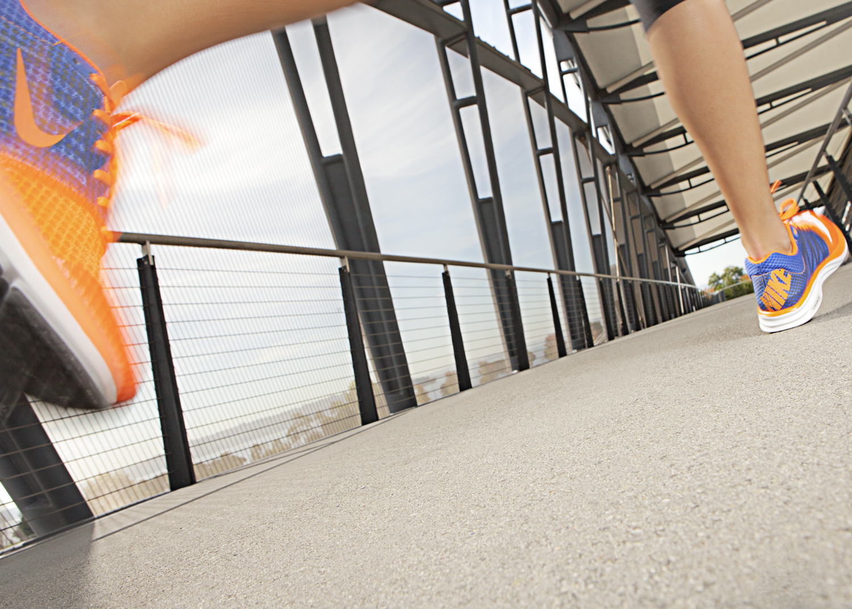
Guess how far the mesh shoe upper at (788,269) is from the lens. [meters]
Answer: roughly 0.786 meters
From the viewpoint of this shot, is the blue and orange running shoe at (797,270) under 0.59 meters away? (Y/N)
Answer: N
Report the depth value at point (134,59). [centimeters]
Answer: roughly 49.7 centimeters
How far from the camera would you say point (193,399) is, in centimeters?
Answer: roughly 113.3 centimeters
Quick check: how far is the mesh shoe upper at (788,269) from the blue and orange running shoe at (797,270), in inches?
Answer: roughly 0.7 inches
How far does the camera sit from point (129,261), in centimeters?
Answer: roughly 112.8 centimeters
